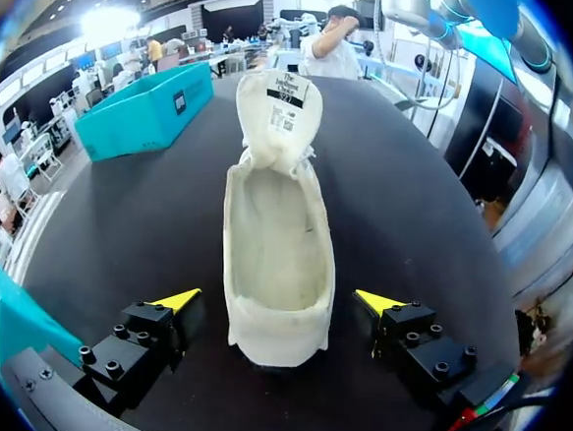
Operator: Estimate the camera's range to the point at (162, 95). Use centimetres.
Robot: roughly 32.4 centimetres
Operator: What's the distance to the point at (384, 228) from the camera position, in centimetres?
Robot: roughly 25.8 centimetres
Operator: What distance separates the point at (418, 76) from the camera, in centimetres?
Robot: roughly 148.3 centimetres
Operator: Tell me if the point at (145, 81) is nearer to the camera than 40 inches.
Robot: yes
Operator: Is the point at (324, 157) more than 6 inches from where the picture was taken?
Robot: yes
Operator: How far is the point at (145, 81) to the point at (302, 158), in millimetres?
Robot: roughly 792 millimetres
